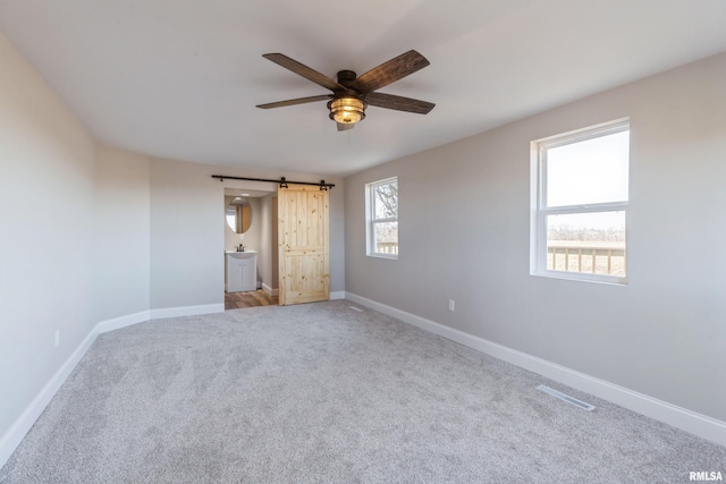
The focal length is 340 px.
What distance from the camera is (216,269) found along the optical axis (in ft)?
17.5

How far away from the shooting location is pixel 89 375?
295 cm

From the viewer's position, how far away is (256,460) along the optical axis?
6.13 ft

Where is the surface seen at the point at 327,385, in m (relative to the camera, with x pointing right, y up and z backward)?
(-0.29, -1.18, -2.77)

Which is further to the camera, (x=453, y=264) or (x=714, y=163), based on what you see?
(x=453, y=264)

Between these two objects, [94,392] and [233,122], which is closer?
[94,392]

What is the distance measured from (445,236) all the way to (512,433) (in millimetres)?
2327

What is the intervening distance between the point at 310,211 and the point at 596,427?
16.2 feet

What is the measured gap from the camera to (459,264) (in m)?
3.87

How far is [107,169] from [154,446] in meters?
3.69

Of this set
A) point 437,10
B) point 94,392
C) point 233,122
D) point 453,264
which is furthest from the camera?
point 453,264

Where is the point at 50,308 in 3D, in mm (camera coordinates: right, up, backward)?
(-2384, -510, -2582)

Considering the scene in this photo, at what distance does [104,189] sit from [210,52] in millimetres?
3234

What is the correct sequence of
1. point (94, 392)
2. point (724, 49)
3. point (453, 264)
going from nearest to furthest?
1. point (724, 49)
2. point (94, 392)
3. point (453, 264)

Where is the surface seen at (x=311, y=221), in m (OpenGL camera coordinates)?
(-0.93, 0.37, -6.11)

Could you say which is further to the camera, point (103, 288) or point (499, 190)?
point (103, 288)

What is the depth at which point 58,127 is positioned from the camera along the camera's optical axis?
9.00 ft

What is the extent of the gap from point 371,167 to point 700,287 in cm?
414

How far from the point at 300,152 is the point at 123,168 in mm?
2337

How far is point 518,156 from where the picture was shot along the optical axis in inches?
127

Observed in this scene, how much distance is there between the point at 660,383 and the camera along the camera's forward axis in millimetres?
2293

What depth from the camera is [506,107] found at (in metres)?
2.88

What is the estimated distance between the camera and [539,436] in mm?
2088
